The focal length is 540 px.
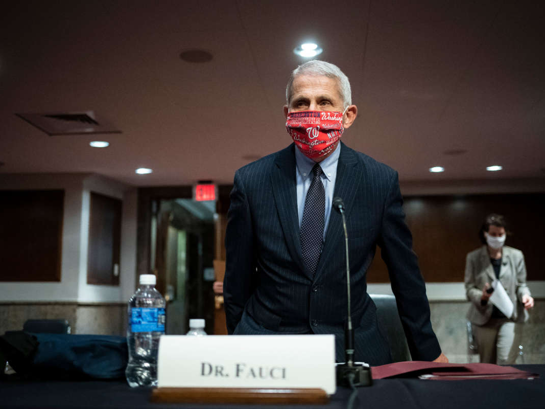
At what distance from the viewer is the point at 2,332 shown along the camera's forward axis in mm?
7594

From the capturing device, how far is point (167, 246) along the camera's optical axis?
9108 mm

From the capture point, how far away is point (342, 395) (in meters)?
0.94

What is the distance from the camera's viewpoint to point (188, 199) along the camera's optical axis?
30.8 ft

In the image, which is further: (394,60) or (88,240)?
(88,240)

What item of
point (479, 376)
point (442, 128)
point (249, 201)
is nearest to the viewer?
point (479, 376)

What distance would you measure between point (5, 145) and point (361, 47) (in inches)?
174

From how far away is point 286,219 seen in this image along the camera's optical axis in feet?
4.88

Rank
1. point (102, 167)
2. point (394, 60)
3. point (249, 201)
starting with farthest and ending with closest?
point (102, 167) > point (394, 60) > point (249, 201)

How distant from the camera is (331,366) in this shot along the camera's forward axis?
896 millimetres

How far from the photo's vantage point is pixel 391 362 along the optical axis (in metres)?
1.49

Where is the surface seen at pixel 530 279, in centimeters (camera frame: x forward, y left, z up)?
(809, -386, -113)

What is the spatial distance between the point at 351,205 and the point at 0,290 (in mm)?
7433

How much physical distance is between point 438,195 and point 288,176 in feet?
24.0

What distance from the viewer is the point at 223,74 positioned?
4.27 metres

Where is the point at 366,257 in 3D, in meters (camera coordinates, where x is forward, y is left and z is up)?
(1.54, -0.27, -0.15)

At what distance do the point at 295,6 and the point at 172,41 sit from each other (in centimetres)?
93

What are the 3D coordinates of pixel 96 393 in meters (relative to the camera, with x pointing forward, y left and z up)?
(0.98, 0.31, -0.34)

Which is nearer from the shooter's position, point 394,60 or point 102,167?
point 394,60

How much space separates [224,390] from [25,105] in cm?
472

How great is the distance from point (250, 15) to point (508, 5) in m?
1.55

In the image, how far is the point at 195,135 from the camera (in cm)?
590

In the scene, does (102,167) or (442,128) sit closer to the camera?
(442,128)
